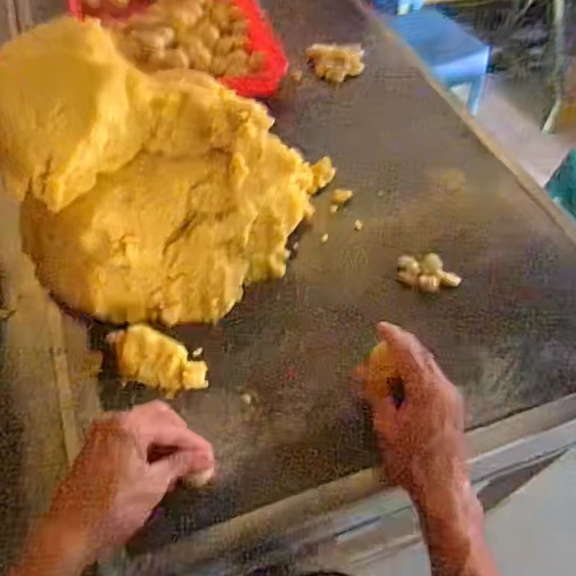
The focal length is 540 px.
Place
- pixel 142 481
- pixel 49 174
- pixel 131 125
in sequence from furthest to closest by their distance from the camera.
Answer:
pixel 131 125 > pixel 49 174 > pixel 142 481

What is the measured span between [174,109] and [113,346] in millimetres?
240

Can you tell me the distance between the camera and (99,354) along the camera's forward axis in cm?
55.7

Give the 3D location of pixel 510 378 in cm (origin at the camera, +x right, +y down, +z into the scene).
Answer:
(22.7, 9.2, 55.6)

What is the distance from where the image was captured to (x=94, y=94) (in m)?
0.472

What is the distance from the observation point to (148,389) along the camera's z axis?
52.3cm

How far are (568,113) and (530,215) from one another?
4.583ft

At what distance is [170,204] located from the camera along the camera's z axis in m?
0.545

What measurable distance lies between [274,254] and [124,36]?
0.466 metres

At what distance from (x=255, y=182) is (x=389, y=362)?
22.5cm

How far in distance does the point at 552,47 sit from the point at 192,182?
1.898m

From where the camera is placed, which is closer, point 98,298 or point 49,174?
point 49,174

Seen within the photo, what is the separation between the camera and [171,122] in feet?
1.763

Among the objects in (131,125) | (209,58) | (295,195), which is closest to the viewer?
(131,125)

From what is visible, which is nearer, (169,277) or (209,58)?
(169,277)

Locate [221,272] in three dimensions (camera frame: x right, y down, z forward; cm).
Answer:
(-7.1, -1.6, 58.4)

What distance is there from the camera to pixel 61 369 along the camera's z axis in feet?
1.796

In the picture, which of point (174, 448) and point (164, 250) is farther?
point (164, 250)

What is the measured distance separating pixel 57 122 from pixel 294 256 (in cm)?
30.0

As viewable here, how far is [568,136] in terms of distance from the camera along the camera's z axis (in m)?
1.848

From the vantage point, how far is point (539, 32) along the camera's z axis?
1916mm

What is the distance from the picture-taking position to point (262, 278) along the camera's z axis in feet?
2.032

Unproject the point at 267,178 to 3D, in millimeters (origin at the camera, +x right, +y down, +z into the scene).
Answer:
(-22, -116, 576)
